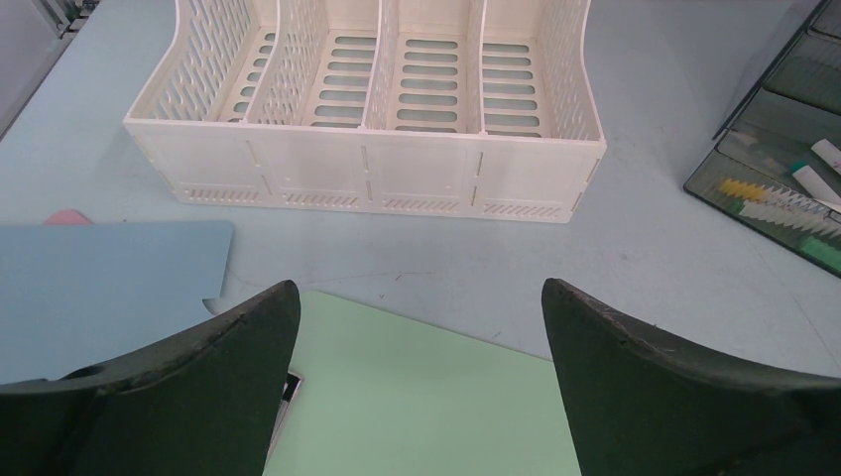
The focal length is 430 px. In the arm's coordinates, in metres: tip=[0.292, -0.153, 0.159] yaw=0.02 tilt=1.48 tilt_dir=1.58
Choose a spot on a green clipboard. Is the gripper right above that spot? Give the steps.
Green clipboard: at (426, 398)
Going straight down, the gripper lands at: (413, 399)
Gap right in the picture ~ 0.008 m
Gap up in the picture ~ 0.002 m
Picture right, in the arm's axes = (cos(yaw), sin(yaw)) = (cos(0.02), sin(0.02)) = (1.000, 0.020)
Picture up, in the arm's axes = (-sin(yaw), cos(yaw)) = (-0.020, 1.000)
Move = gap right * picture right + gap up * picture up = 0.008 * (1.000, 0.020) + 0.002 * (-0.020, 1.000) = (0.008, 0.002) m
New position = tip + move = (0.292, -0.153) + (0.008, 0.002) = (0.300, -0.151) m
Distance to move = sqrt(0.008**2 + 0.002**2) = 0.008 m
Lined up (within 0.02 m)? 0.008 < 0.02, so yes
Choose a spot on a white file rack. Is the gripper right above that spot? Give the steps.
White file rack: at (368, 164)
Going straight down, the gripper lands at: (413, 399)
Gap right in the picture ~ -0.033 m
Gap up in the picture ~ 0.145 m
Picture right, in the arm's axes = (cos(yaw), sin(yaw)) = (cos(0.02), sin(0.02)) = (1.000, 0.020)
Picture up, in the arm's axes = (-sin(yaw), cos(yaw)) = (-0.020, 1.000)
Move = gap right * picture right + gap up * picture up = -0.033 * (1.000, 0.020) + 0.145 * (-0.020, 1.000) = (-0.036, 0.144) m
New position = tip + move = (0.292, -0.153) + (-0.036, 0.144) = (0.256, -0.009) m
Distance to move = sqrt((-0.036)**2 + 0.144**2) = 0.148 m
Lined up (within 0.02 m)? 0.148 >= 0.02, so no
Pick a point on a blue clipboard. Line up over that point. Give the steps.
Blue clipboard: at (100, 288)
Going straight down, the gripper lands at: (413, 399)
Gap right in the picture ~ -0.230 m
Gap up in the picture ~ 0.079 m
Picture right, in the arm's axes = (cos(yaw), sin(yaw)) = (cos(0.02), sin(0.02)) = (1.000, 0.020)
Picture up, in the arm's axes = (-sin(yaw), cos(yaw)) = (-0.020, 1.000)
Move = gap right * picture right + gap up * picture up = -0.230 * (1.000, 0.020) + 0.079 * (-0.020, 1.000) = (-0.232, 0.074) m
New position = tip + move = (0.292, -0.153) + (-0.232, 0.074) = (0.060, -0.079) m
Distance to move = sqrt((-0.232)**2 + 0.074**2) = 0.244 m
Lined up already (within 0.02 m)? 0.244 >= 0.02, so no
